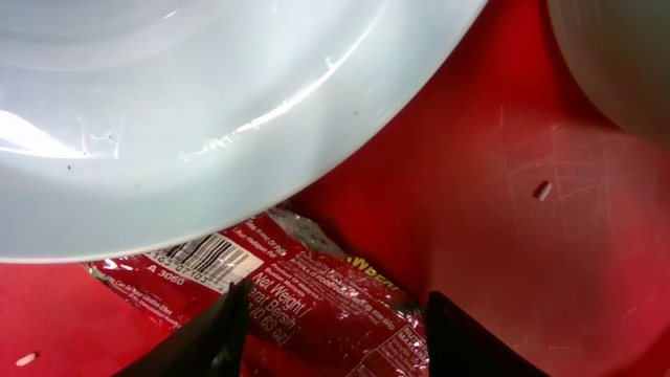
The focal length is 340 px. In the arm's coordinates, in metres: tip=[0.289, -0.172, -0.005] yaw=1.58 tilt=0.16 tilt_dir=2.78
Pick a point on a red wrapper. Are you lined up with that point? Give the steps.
Red wrapper: at (313, 298)
Spot straight below the gripper: (331, 310)
Offset right in the picture ~ -0.005 m
Offset up in the picture ~ 0.005 m
Picture right, in the arm's axes = (cos(yaw), sin(yaw)) = (cos(1.58), sin(1.58)) = (-0.009, 1.000)
Picture up, in the arm's axes = (-sin(yaw), cos(yaw)) = (-1.000, -0.009)
Move = offset right * picture right + offset up * picture up = -0.005 * (-0.009, 1.000) + 0.005 * (-1.000, -0.009) = (-0.005, -0.005) m
Target = tip + move = (0.289, -0.172) + (-0.005, -0.005) = (0.284, -0.177) m
Length of the move = sqrt((-0.005)**2 + (-0.005)**2) = 0.007 m
Lined up (within 0.02 m)? 0.007 < 0.02, so yes
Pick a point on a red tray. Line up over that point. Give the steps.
Red tray: at (525, 189)
Spot straight below the gripper: (331, 310)
Offset right in the picture ~ 0.052 m
Offset up in the picture ~ 0.035 m
Picture right, in the arm's axes = (cos(yaw), sin(yaw)) = (cos(1.58), sin(1.58)) = (-0.009, 1.000)
Picture up, in the arm's axes = (-sin(yaw), cos(yaw)) = (-1.000, -0.009)
Move = offset right * picture right + offset up * picture up = 0.052 * (-0.009, 1.000) + 0.035 * (-1.000, -0.009) = (-0.035, 0.052) m
Target = tip + move = (0.289, -0.172) + (-0.035, 0.052) = (0.254, -0.120) m
Length of the move = sqrt((-0.035)**2 + 0.052**2) = 0.063 m
Lined up before the move (within 0.02 m)? 0.063 >= 0.02, so no
